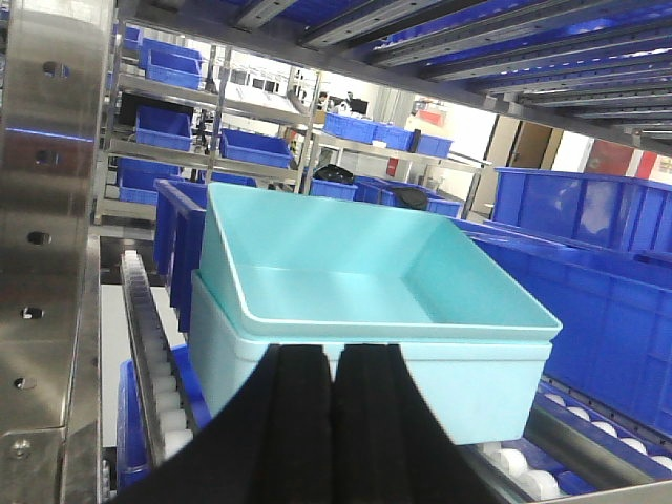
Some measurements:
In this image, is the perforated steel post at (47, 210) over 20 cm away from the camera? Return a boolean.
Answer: True
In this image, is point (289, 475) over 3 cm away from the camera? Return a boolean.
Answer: True
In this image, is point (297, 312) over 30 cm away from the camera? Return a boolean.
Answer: True
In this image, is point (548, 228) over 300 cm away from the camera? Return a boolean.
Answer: False
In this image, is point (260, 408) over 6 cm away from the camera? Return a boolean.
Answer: True
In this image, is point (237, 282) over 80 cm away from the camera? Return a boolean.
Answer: False
